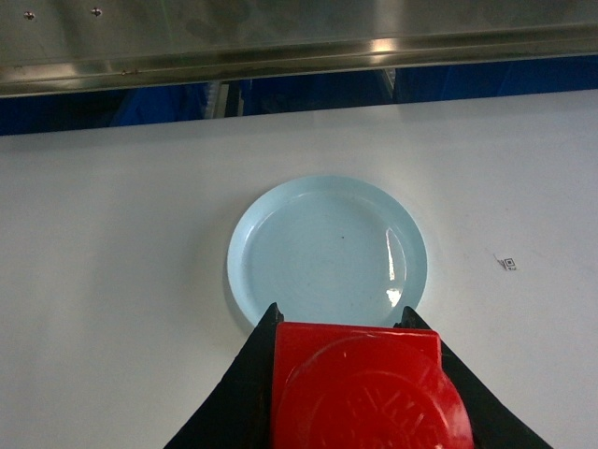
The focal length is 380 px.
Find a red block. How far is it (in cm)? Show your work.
Pixel: (364, 389)
Edges: (272, 385), (454, 385)
Apparent span = 454 − 272 = 182 px
True span ≈ 3.1 cm
Depth = focal length × true span ÷ apparent span = 380 × 3.1 ÷ 182 = 6.5 cm
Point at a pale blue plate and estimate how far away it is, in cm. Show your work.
Pixel: (327, 248)
Edges: (228, 251), (425, 251)
Apparent span = 425 − 228 = 197 px
True span ≈ 18.5 cm
Depth = focal length × true span ÷ apparent span = 380 × 18.5 ÷ 197 = 35.7 cm
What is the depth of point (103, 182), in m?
0.42
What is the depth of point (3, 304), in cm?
34.7
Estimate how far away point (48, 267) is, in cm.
36.6
